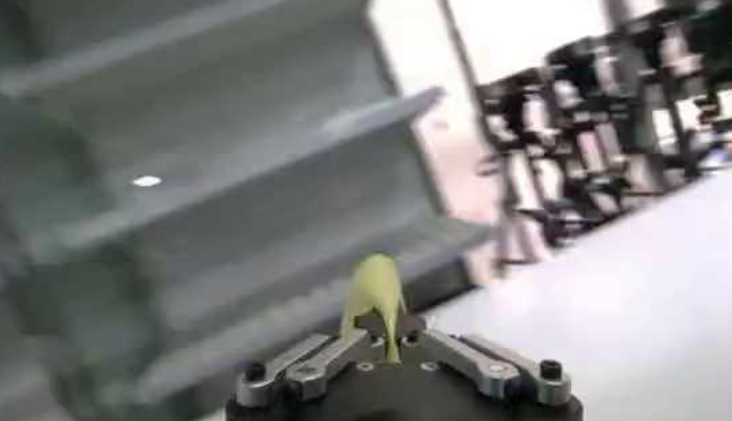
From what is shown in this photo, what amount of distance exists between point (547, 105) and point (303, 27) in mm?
740

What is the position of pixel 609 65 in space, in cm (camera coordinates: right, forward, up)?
(84.3, 154.3, 50.2)

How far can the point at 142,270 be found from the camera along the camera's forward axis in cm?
127.0

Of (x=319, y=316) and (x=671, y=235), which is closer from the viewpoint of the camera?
(x=671, y=235)

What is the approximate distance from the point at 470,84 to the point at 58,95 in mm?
975

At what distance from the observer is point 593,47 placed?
1.355 meters

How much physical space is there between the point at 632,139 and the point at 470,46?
0.661 meters

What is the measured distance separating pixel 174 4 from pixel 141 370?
102.3 centimetres

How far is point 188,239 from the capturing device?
1.294 meters

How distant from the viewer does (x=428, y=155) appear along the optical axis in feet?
4.814

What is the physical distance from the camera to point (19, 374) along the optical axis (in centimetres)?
120.1

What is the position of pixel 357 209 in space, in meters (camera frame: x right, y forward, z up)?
(-0.028, 1.399, 0.002)

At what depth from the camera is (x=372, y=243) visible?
4.456 ft

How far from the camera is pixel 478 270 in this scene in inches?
59.42

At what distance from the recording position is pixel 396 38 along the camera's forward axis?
5.125ft

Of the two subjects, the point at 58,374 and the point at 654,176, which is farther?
the point at 654,176

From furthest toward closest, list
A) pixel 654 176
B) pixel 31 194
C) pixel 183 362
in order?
pixel 654 176
pixel 183 362
pixel 31 194

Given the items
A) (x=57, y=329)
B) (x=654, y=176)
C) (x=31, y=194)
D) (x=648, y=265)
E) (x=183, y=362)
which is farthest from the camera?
(x=654, y=176)

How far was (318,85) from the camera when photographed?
4.555ft

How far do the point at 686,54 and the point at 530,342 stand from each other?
146.4 centimetres

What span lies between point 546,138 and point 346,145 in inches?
22.79

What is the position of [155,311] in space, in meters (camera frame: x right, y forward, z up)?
(-0.604, 1.269, -0.289)

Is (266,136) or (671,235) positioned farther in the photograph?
(266,136)
